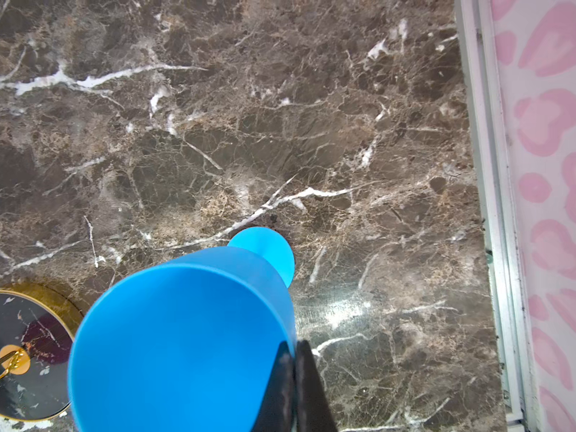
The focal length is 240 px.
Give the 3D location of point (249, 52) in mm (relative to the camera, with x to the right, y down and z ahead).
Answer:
(-37, -147, 234)

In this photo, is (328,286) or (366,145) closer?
(366,145)

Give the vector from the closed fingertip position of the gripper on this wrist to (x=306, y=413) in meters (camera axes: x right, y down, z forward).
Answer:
(0.004, -0.004, -0.033)

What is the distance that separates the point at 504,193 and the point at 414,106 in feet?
0.546

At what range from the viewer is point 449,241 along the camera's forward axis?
0.828 ft

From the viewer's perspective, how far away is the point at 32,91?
0.818ft

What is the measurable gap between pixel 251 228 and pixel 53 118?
0.228 m

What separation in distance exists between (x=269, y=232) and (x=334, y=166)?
9.3 cm

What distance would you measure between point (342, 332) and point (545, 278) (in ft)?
0.813

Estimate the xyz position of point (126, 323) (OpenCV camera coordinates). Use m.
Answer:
(-0.069, 0.043, 0.105)

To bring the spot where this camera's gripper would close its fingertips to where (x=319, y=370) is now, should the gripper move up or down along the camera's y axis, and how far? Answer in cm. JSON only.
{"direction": "down", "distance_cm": 12.0}

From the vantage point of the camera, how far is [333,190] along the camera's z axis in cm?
25.0

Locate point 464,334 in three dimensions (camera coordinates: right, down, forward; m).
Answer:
(0.200, 0.125, 0.268)

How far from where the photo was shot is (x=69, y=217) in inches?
10.57

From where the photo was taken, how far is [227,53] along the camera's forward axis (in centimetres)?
23.4

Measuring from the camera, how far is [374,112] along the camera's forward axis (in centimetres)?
23.6

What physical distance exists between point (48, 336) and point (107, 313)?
0.277 meters

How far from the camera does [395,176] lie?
244mm

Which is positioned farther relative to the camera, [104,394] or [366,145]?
[366,145]

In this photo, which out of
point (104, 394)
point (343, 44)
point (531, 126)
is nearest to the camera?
point (104, 394)

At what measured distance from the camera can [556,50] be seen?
8.47 inches

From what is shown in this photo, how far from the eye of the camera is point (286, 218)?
10.11 inches

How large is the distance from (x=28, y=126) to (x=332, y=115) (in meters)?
0.313

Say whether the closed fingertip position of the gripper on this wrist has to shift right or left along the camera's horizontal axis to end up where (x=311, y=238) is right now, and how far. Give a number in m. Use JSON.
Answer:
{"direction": "right", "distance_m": 0.025}

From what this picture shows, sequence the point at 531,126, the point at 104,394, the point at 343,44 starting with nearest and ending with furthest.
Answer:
the point at 104,394 → the point at 343,44 → the point at 531,126

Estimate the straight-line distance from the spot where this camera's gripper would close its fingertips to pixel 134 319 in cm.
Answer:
7.1
